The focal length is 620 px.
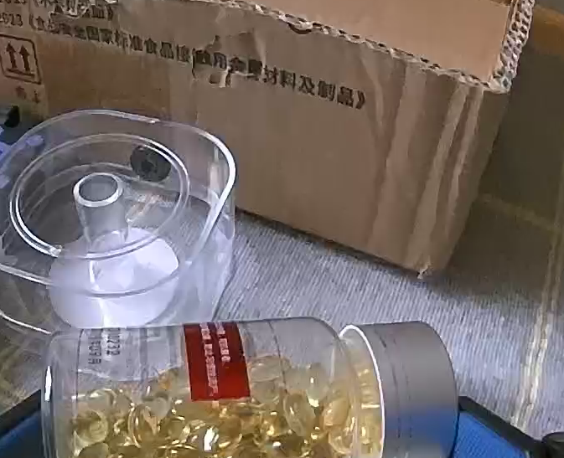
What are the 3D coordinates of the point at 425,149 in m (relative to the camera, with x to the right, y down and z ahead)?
(0.039, -0.022, 0.167)

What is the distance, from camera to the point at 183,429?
0.120 m

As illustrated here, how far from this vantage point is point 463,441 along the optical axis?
0.418ft

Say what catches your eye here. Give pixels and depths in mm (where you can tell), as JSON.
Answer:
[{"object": "clear tub", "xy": [112, 215]}, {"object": "capsule bottle", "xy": [229, 415], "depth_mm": 122}]

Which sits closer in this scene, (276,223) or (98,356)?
(98,356)

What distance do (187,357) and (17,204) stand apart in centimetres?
7.8

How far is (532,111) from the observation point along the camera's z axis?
0.289 metres

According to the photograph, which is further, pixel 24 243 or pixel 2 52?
pixel 2 52

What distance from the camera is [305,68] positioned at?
0.166 meters

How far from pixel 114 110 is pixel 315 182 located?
0.070 metres

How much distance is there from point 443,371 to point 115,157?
11.4 centimetres

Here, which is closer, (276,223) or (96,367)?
(96,367)

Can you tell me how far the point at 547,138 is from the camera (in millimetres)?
274

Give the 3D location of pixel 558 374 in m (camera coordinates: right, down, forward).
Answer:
(0.089, 0.046, 0.183)

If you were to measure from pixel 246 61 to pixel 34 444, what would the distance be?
4.53 inches

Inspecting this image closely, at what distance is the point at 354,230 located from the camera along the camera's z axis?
0.198 meters

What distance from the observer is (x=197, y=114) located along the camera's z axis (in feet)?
0.631

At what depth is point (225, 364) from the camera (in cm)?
12.6
